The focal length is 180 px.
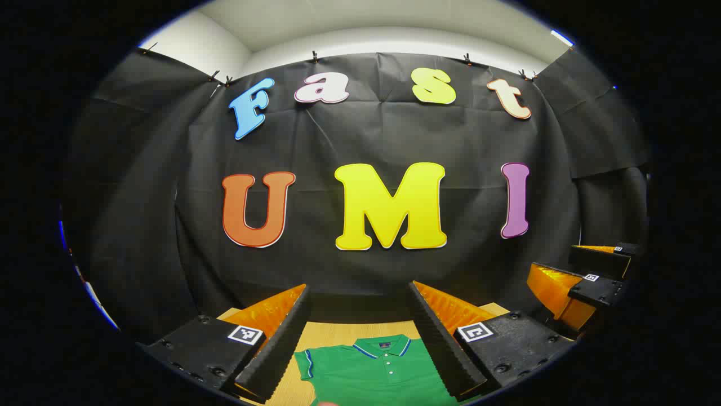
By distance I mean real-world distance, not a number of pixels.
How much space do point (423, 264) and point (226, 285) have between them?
0.73 meters

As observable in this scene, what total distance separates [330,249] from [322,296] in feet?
0.61

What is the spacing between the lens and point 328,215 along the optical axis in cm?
51.1

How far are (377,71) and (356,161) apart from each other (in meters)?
0.45

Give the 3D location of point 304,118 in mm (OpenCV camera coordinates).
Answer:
(-184, -326, 518)

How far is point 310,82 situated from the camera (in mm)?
519

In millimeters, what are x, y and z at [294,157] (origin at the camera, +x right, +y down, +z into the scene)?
(-200, -166, 516)

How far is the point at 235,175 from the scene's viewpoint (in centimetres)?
50.7

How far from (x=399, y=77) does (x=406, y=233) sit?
2.138 feet

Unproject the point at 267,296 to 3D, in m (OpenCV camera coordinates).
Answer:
(-0.319, 0.360, 0.492)

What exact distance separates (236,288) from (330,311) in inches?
14.40

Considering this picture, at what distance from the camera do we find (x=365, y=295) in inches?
19.72

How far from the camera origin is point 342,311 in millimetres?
498

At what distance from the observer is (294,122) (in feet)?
1.70

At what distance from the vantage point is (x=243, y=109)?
511mm

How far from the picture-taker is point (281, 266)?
49.8cm

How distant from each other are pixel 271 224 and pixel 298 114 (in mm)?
421

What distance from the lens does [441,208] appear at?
0.52 m
